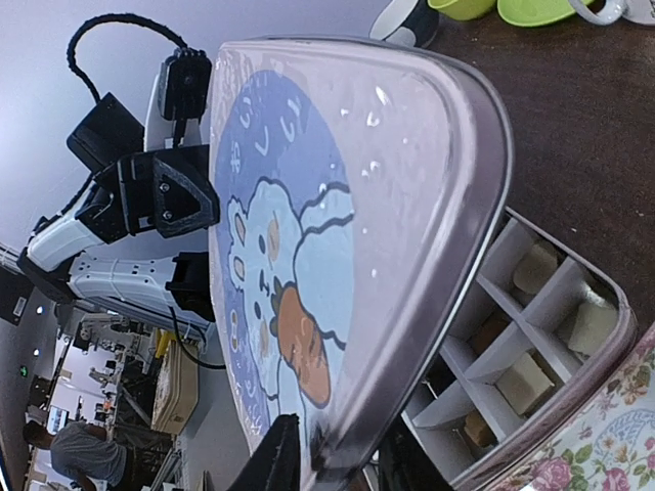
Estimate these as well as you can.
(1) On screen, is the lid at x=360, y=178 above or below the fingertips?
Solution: above
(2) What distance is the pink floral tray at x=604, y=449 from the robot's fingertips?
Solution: 15.4 cm
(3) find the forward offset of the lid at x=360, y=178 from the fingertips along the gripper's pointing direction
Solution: 1.0 cm
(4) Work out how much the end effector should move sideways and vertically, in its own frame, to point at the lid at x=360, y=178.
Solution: right 0.4 cm, then up 7.0 cm
